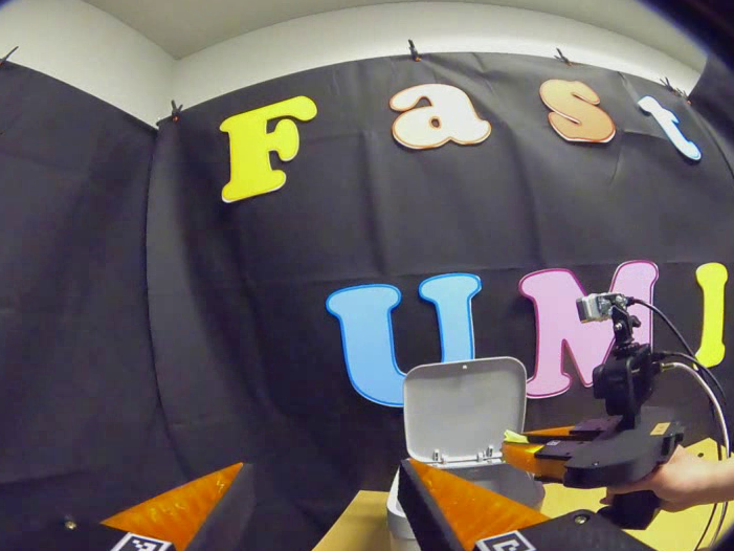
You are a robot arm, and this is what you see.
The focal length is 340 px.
If you measured straight from the point at column 184, row 278 to the point at column 167, row 122 with a ruler, what would you get in centimetres? Answer: 64.2
Which is the more faraway one, the point at column 484, row 493 or the point at column 167, row 122? Answer: point at column 167, row 122
Compute the depth of the point at column 184, row 278 in camera coordinates. I need it in centimetres. Answer: 76.1
The point at column 361, row 185 and the point at column 76, row 366: which one is nearer to the camera? Answer: point at column 76, row 366
